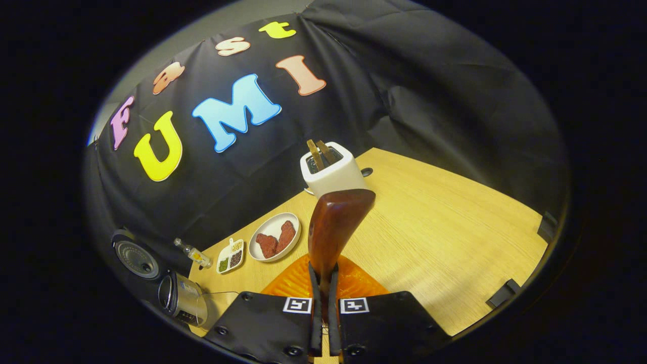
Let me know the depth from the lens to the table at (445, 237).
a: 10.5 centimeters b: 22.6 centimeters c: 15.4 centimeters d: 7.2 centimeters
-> b: 22.6 centimeters
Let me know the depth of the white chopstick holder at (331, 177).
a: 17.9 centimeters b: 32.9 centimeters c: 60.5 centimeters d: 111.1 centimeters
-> b: 32.9 centimeters
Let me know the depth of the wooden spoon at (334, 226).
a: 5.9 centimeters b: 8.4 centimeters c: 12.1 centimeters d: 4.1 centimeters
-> b: 8.4 centimeters
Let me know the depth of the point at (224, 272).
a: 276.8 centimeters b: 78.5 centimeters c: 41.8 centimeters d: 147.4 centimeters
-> c: 41.8 centimeters
